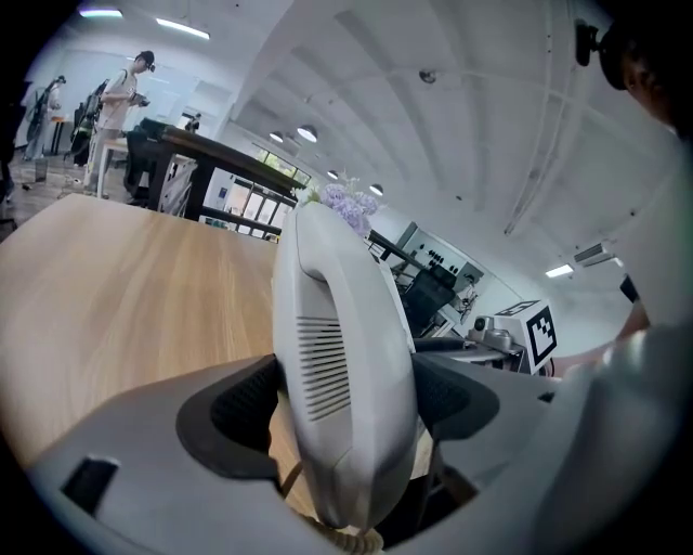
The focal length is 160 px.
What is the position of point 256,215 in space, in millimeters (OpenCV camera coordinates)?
(-3409, -2419, 5596)

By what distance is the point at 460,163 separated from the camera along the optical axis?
2.83m

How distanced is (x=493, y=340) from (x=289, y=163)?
24.030 ft

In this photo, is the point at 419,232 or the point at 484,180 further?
the point at 419,232

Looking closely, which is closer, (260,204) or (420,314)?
(420,314)

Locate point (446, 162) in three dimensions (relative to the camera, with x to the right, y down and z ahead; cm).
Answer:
(247.5, -284.0, 312.0)

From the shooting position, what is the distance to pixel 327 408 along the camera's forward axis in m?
0.09

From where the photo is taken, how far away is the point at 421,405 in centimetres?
8.2

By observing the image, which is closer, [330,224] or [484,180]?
[330,224]

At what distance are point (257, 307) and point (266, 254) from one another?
272mm

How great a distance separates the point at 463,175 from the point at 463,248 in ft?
7.28

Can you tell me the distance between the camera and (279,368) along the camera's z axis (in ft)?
0.31

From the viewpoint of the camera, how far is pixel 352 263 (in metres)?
0.09

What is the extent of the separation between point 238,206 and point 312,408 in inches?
269.50

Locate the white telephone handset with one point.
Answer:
[338,325]

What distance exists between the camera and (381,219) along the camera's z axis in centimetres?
606.5

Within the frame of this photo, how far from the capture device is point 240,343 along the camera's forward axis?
0.24 meters

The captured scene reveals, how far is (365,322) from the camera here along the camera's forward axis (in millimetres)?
80
